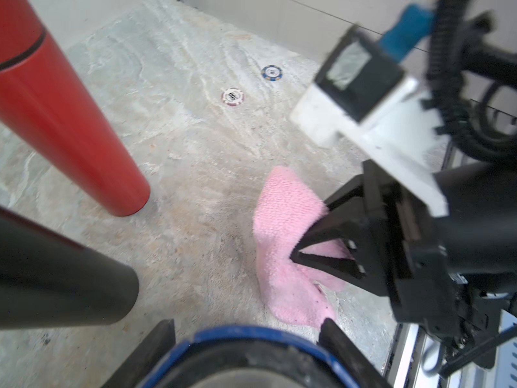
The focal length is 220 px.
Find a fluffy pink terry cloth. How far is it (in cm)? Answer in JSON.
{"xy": [289, 208], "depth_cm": 16.7}
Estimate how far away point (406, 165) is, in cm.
10.3
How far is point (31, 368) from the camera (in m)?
0.22
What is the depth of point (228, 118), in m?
0.37
